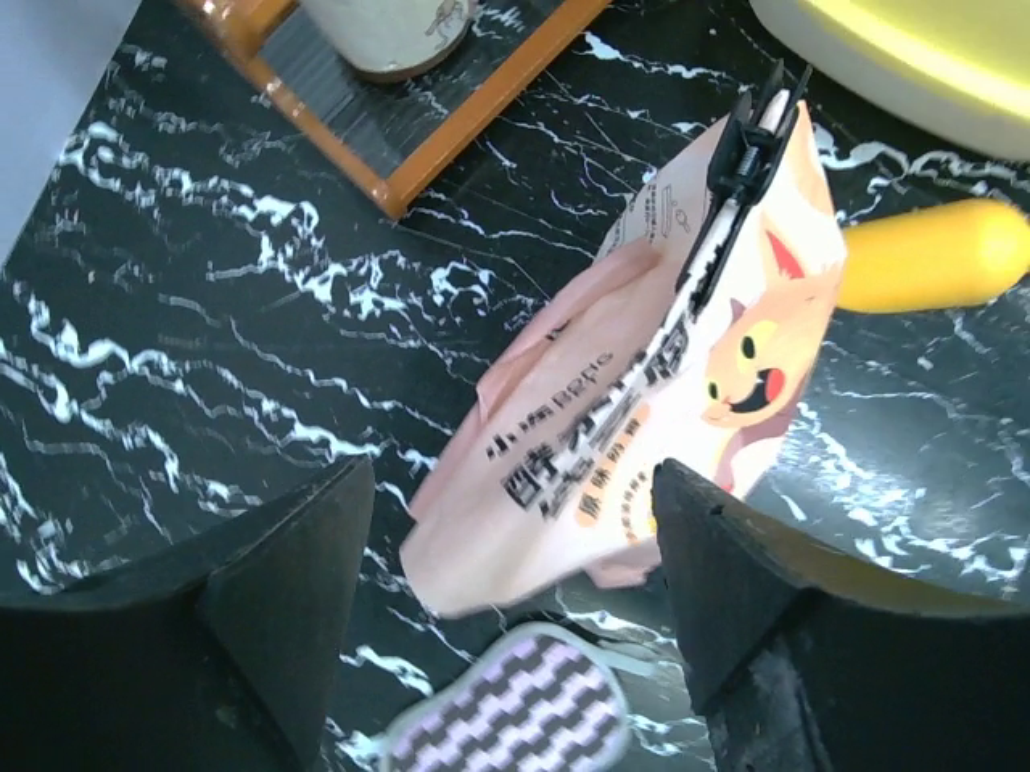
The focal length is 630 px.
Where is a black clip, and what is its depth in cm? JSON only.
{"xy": [749, 151], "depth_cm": 21.9}
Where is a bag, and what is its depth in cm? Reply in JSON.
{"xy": [617, 385], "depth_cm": 21.9}
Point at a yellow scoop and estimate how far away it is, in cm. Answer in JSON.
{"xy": [950, 256], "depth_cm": 34.6}
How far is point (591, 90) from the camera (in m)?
0.421
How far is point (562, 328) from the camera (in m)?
0.305
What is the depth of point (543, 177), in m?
0.419
